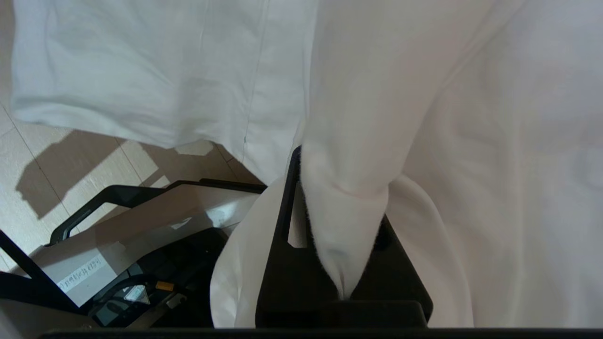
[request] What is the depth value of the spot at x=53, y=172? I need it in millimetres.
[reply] approx. 864mm
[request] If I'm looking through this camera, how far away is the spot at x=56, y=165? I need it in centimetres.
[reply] approx. 86.2cm
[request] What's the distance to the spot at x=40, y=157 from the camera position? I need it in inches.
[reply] approx. 33.7in
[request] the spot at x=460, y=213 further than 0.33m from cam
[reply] no
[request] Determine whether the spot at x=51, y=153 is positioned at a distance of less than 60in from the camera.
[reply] yes
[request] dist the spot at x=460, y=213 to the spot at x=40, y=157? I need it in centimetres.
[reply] approx. 108.4cm
